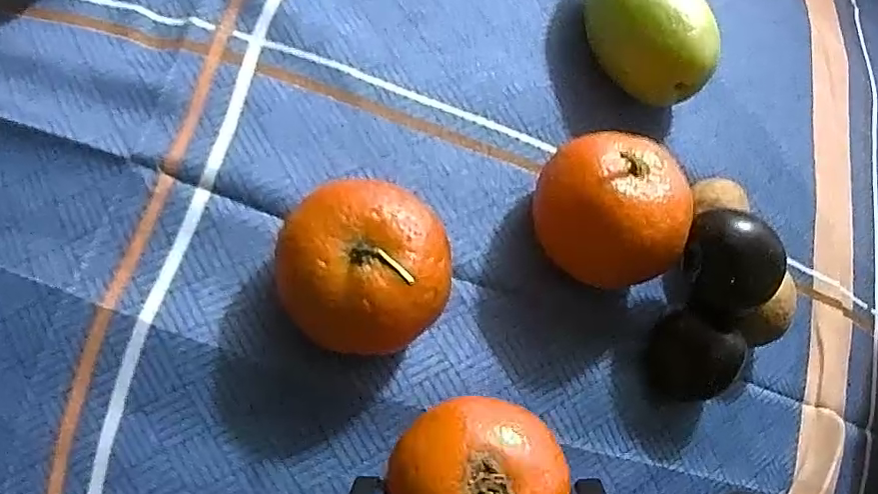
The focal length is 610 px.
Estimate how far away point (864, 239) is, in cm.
20.8
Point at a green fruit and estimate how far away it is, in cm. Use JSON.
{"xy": [650, 22], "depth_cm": 14.9}
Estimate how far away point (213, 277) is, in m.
0.13
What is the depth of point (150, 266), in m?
0.12
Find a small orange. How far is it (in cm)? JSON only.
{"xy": [362, 253], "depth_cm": 11.3}
